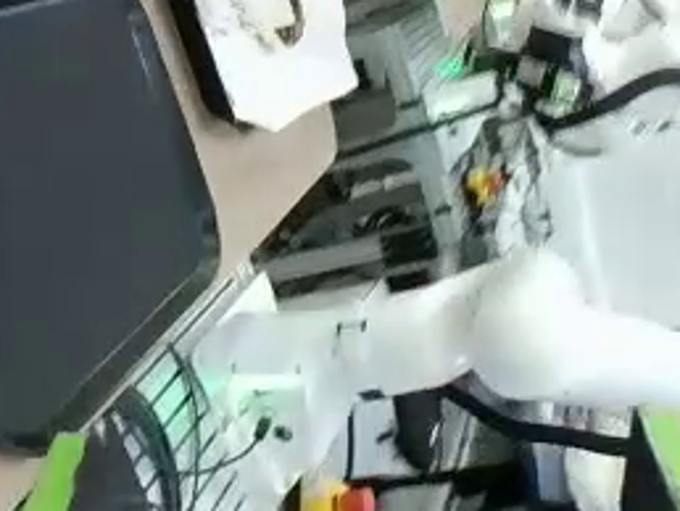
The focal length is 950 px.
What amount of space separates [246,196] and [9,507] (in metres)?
0.447

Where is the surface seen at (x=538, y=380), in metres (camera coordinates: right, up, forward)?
(0.212, -0.135, 0.997)

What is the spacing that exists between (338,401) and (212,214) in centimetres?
38.8

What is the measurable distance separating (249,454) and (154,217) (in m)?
0.501

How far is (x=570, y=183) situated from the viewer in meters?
2.830

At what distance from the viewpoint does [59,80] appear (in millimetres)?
619

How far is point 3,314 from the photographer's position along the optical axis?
52.4cm

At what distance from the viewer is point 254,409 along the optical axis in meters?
1.120

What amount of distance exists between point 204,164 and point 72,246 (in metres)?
0.225

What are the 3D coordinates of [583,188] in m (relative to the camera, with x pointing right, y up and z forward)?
(0.743, 0.197, 2.826)

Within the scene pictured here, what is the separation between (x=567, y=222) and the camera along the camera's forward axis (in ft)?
9.389

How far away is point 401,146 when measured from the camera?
9.448 feet

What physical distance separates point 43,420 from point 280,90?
44.6 centimetres

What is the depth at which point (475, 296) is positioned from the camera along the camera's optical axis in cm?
102.5

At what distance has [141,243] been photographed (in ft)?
2.251

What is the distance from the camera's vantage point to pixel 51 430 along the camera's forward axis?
537 millimetres

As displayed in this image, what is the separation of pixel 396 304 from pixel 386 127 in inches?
73.42

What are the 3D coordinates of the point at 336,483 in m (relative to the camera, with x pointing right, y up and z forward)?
(-0.005, -0.308, 1.261)

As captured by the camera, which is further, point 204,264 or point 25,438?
point 204,264

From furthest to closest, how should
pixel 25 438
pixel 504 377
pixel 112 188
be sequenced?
pixel 504 377
pixel 112 188
pixel 25 438

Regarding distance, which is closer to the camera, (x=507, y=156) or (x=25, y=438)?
(x=25, y=438)

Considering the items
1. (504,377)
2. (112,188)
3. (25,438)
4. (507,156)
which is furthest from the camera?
(507,156)
